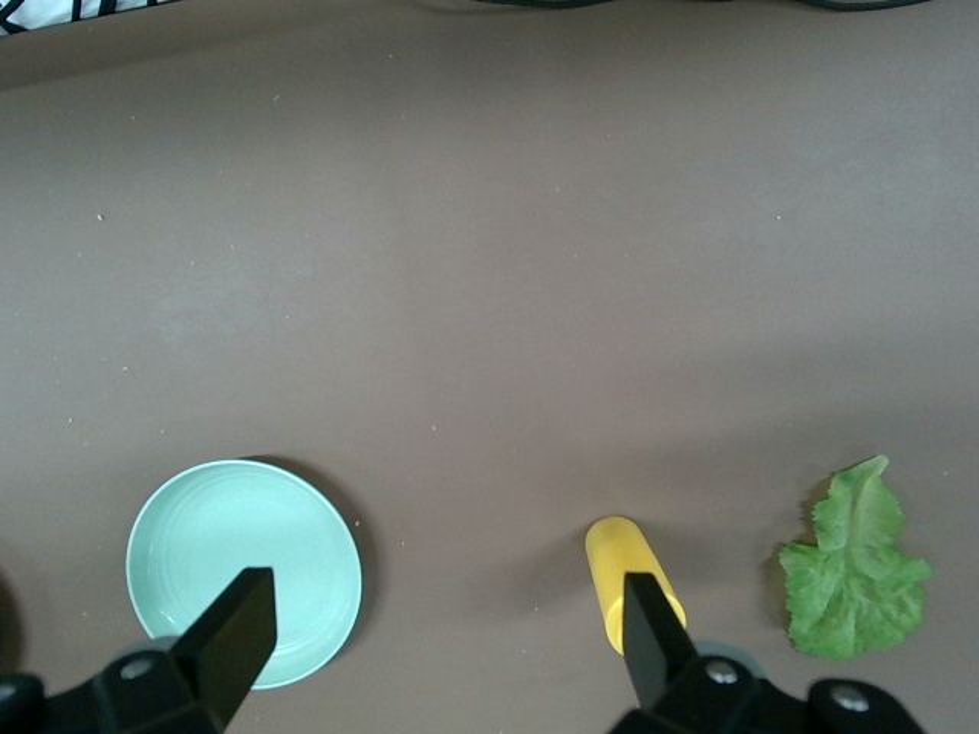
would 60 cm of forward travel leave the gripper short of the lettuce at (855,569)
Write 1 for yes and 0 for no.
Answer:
0
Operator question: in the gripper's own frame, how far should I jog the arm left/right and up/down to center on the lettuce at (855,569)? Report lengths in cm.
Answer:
30.4 cm to the right, then 13.5 cm down.
